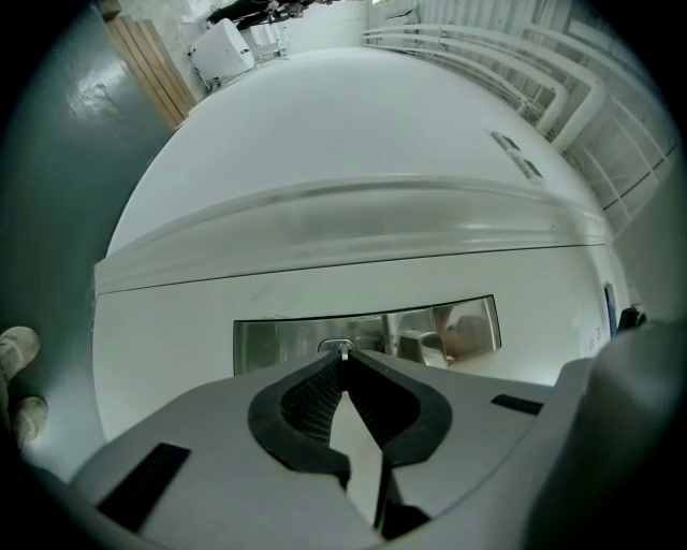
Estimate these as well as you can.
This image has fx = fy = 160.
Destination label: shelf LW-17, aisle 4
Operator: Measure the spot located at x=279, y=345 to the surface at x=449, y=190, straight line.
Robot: 28.4 cm
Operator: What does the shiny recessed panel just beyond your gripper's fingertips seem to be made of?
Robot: It seems to be made of polished metal.
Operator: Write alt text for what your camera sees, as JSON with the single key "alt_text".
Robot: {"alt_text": "Fisheye view over a gripper reaching toward a shiny recessed panel on a large white object, with a pair of shoes on the floor at the left."}
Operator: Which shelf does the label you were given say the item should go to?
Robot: The label says it should go to shelf LW-17.
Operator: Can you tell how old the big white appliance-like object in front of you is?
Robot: No, I can't tell its age from this photo.
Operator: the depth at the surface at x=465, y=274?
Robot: 17.5 cm
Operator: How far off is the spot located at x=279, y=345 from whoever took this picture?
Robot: 15.9 cm
